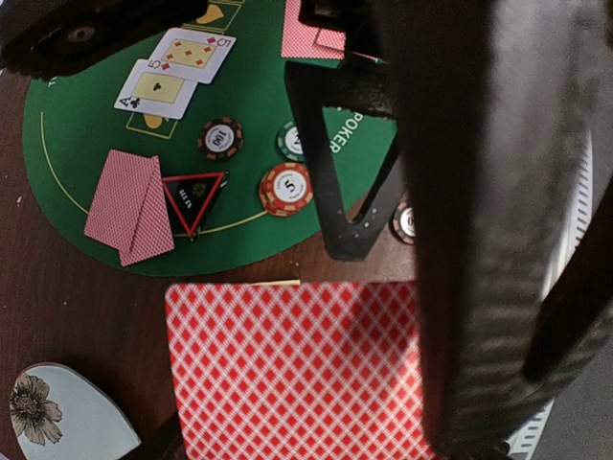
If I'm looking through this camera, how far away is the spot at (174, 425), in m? 0.066
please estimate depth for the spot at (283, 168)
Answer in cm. 25.9
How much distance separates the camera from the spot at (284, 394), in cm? 6.1
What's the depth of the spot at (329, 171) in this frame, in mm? 118
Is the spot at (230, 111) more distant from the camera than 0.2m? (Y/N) Y
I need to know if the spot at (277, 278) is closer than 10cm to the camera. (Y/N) N
